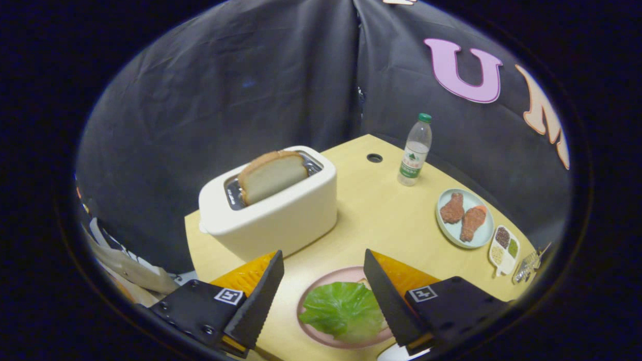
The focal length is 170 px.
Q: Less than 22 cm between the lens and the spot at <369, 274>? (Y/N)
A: Y
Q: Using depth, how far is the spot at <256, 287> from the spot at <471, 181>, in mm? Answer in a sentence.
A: The direct distance between the spot at <256, 287> and the spot at <471, 181> works out to 747 mm.
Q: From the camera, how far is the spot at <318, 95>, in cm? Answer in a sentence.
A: The spot at <318, 95> lies at roughly 68 cm from the camera.
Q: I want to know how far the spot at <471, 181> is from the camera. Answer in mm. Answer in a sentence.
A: Along the camera's viewing axis, the spot at <471, 181> is 470 mm out.
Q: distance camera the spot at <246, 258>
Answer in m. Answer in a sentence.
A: In this image, the depth of the spot at <246, 258> is roughly 0.24 m.
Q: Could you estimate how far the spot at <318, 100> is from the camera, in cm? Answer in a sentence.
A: The camera is separated from the spot at <318, 100> by 70 cm.
